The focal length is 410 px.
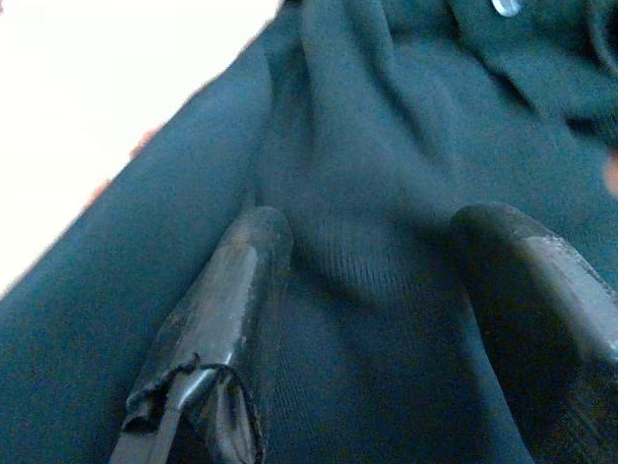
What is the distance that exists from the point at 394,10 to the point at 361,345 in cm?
11.6

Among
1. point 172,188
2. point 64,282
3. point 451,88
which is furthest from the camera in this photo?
point 451,88

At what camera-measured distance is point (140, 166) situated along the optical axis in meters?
0.102

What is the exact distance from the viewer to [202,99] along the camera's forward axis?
4.95 inches

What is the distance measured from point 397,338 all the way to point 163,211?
2.43 inches

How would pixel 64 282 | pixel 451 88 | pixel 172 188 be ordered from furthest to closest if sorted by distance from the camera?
1. pixel 451 88
2. pixel 172 188
3. pixel 64 282

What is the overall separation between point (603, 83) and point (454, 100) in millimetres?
42

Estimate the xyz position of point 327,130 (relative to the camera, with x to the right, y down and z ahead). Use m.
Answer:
(0.006, -0.030, 0.120)

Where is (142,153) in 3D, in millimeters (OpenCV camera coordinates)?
(-42, -20, 103)

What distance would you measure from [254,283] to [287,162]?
2.49 inches

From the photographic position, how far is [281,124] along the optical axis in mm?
134

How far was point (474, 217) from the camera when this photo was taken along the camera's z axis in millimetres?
85

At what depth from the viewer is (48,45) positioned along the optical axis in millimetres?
243

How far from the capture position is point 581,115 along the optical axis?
119 millimetres

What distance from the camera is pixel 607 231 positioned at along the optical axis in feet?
0.321

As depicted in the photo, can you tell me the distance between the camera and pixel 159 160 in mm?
106

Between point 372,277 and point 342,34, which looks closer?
point 372,277

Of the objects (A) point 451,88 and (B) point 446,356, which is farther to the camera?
(A) point 451,88

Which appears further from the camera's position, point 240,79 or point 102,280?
point 240,79

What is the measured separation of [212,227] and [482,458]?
7.5cm

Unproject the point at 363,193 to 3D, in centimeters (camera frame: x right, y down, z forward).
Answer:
(1.4, -1.0, 10.5)

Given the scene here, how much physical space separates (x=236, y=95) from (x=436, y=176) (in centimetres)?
6.9

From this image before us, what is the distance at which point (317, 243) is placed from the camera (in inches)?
3.96
